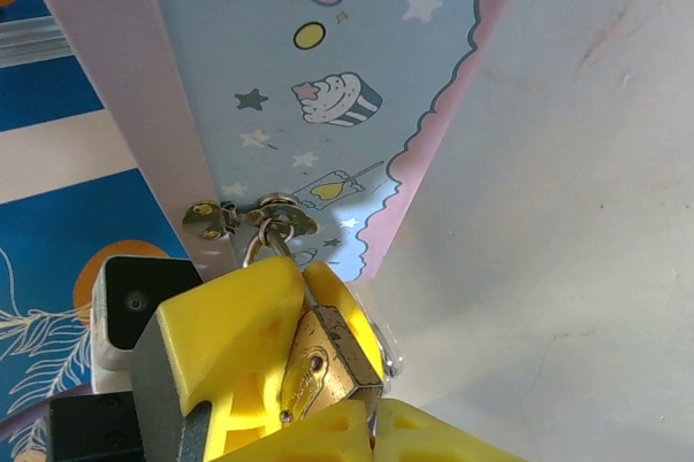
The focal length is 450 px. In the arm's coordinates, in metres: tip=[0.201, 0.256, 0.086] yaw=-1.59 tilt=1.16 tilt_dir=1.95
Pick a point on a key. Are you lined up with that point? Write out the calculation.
Key: at (373, 423)
Where the gripper would land if lowered vertically: (643, 299)
Gap right in the picture ≈ 0.005 m, ignoring height (the point only appears left of the landing spot because of the viewpoint)
Gap up in the picture ≈ 0.013 m, ignoring height (the point only appears below the landing spot because of the viewpoint)
Picture right, in the arm's axes = (cos(yaw), sin(yaw)) = (cos(-1.59), sin(-1.59)) = (-0.019, -1.000)
Picture up, in the arm's axes = (-sin(yaw), cos(yaw)) = (1.000, -0.019)
Move = gap right * picture right + gap up * picture up = 0.005 * (-0.019, -1.000) + 0.013 * (1.000, -0.019) = (0.013, -0.005) m
Target = tip + move = (0.201, 0.256) + (0.013, -0.005) = (0.214, 0.251) m
Length of the move = sqrt(0.013^2 + (-0.005)^2) = 0.014 m
Lined up (within 0.02 m)? 0.014 < 0.02, so yes
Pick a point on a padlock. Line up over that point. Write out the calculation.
Padlock: at (317, 372)
Where the gripper would land if lowered vertically: (643, 299)
Gap right in the picture ≈ -0.016 m
Gap up in the picture ≈ 0.001 m
Picture right, in the arm's axes = (cos(yaw), sin(yaw)) = (cos(-1.59), sin(-1.59)) = (-0.019, -1.000)
Picture up, in the arm's axes = (-sin(yaw), cos(yaw)) = (1.000, -0.019)
Move = gap right * picture right + gap up * picture up = -0.016 * (-0.019, -1.000) + 0.001 * (1.000, -0.019) = (0.001, 0.016) m
Target = tip + move = (0.201, 0.256) + (0.001, 0.016) = (0.202, 0.272) m
Length of the move = sqrt(0.001^2 + 0.016^2) = 0.016 m
Lined up before the move (within 0.02 m)? 0.016 < 0.02, so yes
